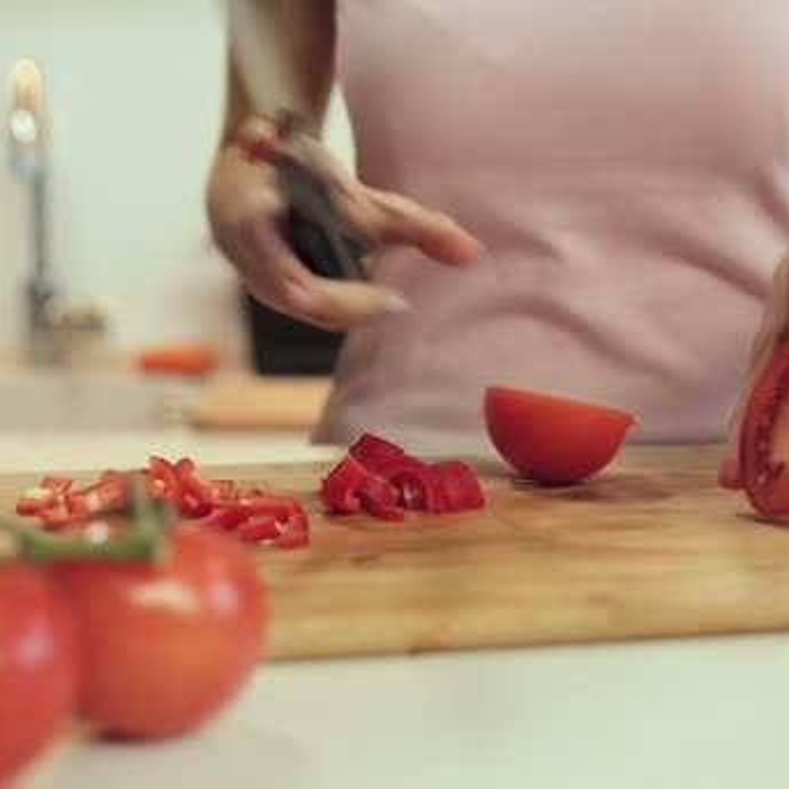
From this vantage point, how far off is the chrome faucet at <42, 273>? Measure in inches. Around 82.9 inches.
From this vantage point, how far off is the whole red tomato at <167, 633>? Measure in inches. Around 28.7 inches.
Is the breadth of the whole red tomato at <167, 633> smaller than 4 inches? Yes.
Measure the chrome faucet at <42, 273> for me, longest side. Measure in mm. Around 281 millimetres.
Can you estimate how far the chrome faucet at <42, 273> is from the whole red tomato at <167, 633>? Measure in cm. Around 141.0 centimetres.
